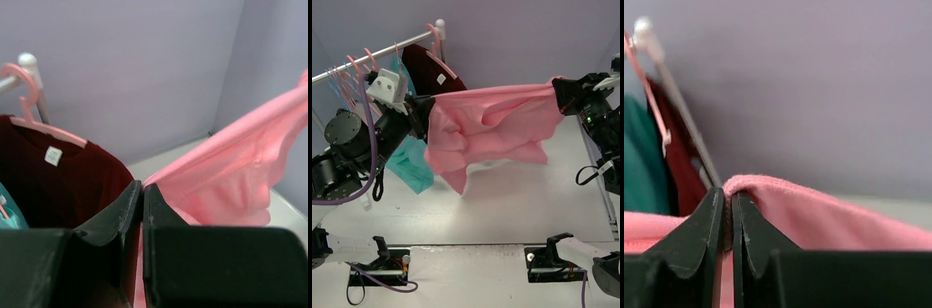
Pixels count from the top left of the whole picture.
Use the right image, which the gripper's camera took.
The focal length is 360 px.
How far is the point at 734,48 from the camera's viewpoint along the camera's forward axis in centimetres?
67.2

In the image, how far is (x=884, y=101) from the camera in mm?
678

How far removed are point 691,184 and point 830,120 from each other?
32.5 centimetres

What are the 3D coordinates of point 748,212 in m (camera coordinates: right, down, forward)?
(-0.009, 0.018, 0.111)

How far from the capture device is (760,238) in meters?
0.090

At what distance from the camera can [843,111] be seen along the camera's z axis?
0.716m

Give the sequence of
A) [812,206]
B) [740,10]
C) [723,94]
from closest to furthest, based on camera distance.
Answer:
1. [812,206]
2. [740,10]
3. [723,94]

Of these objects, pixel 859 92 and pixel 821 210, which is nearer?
pixel 821 210

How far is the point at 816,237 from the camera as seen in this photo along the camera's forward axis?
0.175 m

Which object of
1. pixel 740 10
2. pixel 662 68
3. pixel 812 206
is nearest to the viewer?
pixel 812 206

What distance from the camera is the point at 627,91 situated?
0.801 m

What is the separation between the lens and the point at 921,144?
725mm

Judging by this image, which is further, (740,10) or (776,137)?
(776,137)

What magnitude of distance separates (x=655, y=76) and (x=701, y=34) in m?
0.155

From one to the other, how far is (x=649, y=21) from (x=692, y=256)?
698mm

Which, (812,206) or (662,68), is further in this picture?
(662,68)

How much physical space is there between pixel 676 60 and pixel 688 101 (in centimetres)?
10.6

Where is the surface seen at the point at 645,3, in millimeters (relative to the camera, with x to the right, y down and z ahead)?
(-250, -288, 645)

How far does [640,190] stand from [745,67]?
0.331 metres

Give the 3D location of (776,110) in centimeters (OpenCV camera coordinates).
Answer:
(-0.4, -9.0, 75.3)

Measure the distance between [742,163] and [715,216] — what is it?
2.600 ft

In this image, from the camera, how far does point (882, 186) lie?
0.825m

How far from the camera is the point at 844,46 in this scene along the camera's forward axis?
2.039 feet
